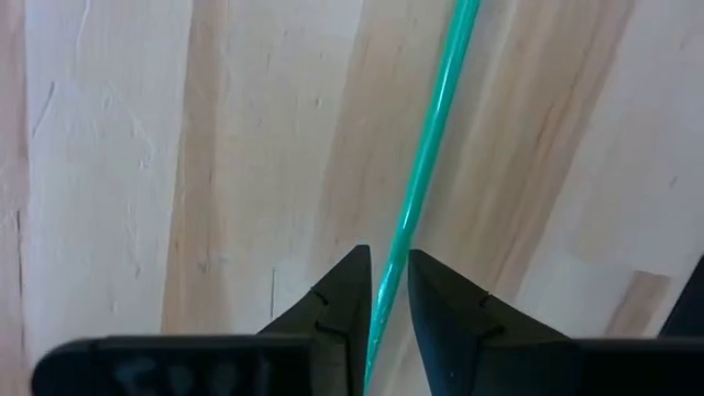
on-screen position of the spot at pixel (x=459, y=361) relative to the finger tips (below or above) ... below
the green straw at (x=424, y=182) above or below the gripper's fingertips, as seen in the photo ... above
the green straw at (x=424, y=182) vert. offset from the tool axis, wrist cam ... 2.2 centimeters up
